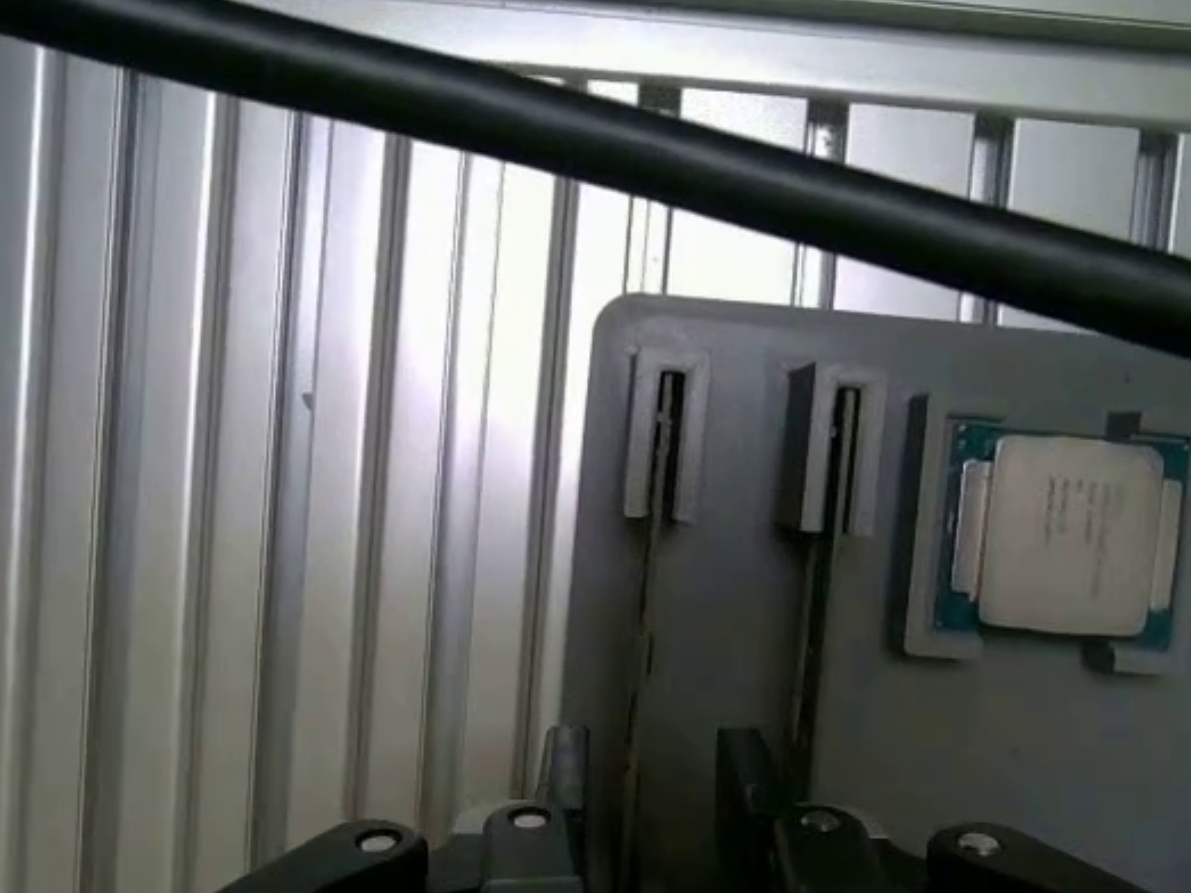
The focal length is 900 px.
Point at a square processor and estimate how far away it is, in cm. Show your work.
Pixel: (1060, 536)
Edge pixels: (945, 522), (1177, 543)
Span in pixels = √((1177 - 945)² + (543 - 522)²) = 233 px
True span ≈ 5.1 cm
Distance from the camera = focal length · true span / span in pixels = 900 · 5.1 / 233 = 19.7 cm
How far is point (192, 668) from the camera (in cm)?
21.3
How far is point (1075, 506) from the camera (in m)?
0.191
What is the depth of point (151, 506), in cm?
21.1
